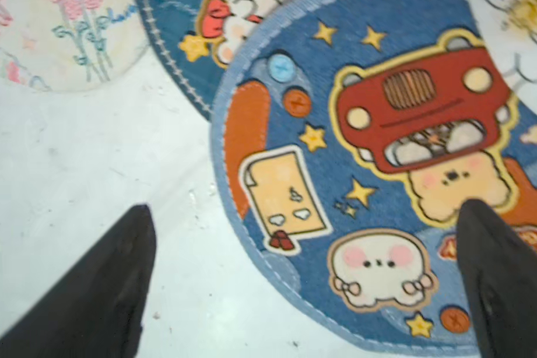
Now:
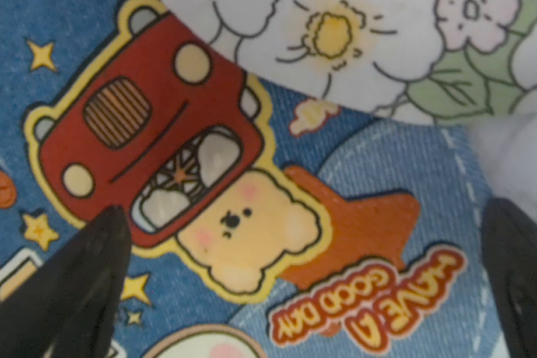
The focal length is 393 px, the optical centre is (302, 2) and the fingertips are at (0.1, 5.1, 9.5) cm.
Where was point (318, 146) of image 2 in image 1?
[533, 153]
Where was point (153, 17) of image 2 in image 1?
[466, 45]
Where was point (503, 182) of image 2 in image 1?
out of view
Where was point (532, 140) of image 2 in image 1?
out of view
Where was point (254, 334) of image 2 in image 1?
[427, 246]
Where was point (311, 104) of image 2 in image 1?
out of view
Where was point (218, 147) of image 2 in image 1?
[468, 131]
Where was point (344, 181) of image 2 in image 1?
out of view
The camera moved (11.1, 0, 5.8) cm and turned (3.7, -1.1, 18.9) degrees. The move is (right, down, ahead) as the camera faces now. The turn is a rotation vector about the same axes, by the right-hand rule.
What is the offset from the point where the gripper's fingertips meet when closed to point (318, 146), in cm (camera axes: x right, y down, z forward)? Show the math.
Match in image 1: (533, 153)
Lens distortion: small
Corrected for the turn = (533, 153) rotated by (-3.7, 1.1, -18.9) degrees = (590, 96)
Shift in x = 590 − 318 = 272 px
Pixels from centre = 590 − 302 = 288 px
Depth = (focal length × move right − pixels from centre × move ahead) ÷ shift = (393 × 11.1 − 288 × 5.8) ÷ 272 = (4362.3 − 1670.4) ÷ 272 = 2691.9 ÷ 272 = 9.9 cm
Right of the camera ≈ 0.4 cm
Down from the camera ≈ 3.4 cm
From the fingertips = (right, down, depth) − fingertips = (0.4, 3.4, 9.9) − (0.1, 5.1, 9.5) = (0.3, -1.7, 0.4) cm
Between the fingers? maybe
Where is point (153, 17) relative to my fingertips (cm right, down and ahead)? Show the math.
Match in image 1: (466, 45)
Lens distortion: small
Corrected for the turn = (466, 45) rotated by (-3.7, 1.1, -18.9) degrees = (485, 13)
Shift in x = 485 − 153 = 332 px
Pixels from centre = 485 − 302 = 183 px
Depth = (focal length × move right − pixels from centre × move ahead) ÷ shift = (393 × 11.1 − 183 × 5.8) ÷ 332 = (4362.3 − 1061.4) ÷ 332 = 3300.9 ÷ 332 = 9.9 cm
Right of the camera = (x − centre x) × depth ÷ focal length = (153 − 302) × 9.9 ÷ 393 = -3.8 cm
Down from the camera = (y − centre y) × depth ÷ focal length = (17 − 2) × 9.9 ÷ 393 = 0.4 cm
From the fingertips = (right, down, depth) − fingertips = (-3.8, 0.4, 9.9) − (0.1, 5.1, 9.5) = (-3.9, -4.7, 0.4) cm
Between the fingers? no
